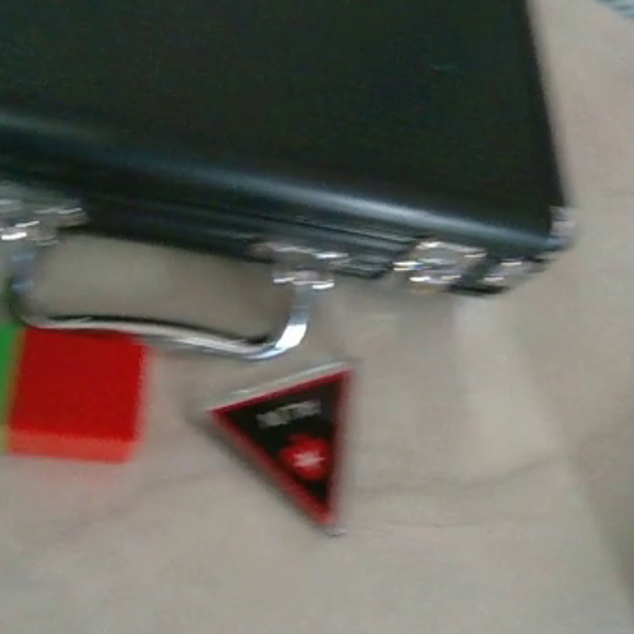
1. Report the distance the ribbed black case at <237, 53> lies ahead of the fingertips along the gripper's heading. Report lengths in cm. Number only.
19.4
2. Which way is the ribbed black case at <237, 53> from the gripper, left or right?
left
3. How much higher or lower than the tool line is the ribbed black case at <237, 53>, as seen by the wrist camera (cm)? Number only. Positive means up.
4.4
